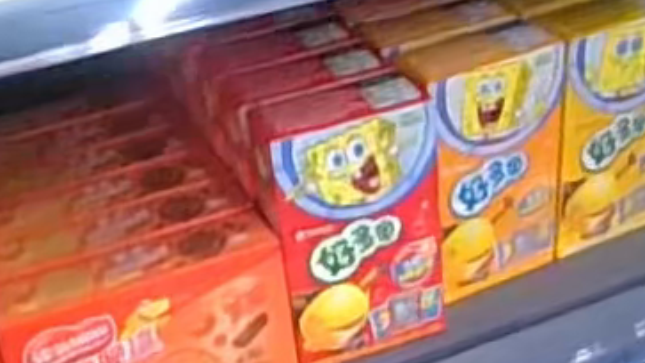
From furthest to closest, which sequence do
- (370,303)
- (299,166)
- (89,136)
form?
1. (89,136)
2. (370,303)
3. (299,166)

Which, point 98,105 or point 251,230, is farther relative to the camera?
point 98,105

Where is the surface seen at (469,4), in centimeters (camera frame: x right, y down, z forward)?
(8.9, -10.7, 63.9)

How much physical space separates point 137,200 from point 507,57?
218 millimetres

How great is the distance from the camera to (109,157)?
2.062 ft

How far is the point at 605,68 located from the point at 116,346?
1.035 ft

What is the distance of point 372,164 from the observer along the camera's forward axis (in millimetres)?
539

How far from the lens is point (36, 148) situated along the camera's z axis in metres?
0.637

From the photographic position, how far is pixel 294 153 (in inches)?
20.42

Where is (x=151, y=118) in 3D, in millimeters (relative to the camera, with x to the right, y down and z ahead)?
(-106, -39, 658)

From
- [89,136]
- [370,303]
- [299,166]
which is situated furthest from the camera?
[89,136]

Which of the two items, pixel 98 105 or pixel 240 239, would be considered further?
pixel 98 105

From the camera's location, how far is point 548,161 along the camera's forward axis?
2.036ft

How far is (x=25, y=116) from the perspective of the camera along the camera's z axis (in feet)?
2.195

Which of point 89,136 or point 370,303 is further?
point 89,136

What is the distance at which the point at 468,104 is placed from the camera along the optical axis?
1.879ft

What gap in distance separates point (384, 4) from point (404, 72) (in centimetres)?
9.4

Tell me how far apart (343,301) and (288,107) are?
0.372ft

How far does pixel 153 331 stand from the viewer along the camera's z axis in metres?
0.529

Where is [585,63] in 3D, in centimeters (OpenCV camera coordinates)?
(15.0, -6.7, 59.9)

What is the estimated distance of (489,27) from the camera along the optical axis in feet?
1.972

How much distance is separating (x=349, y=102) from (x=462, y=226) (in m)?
0.121

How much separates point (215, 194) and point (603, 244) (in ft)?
0.860
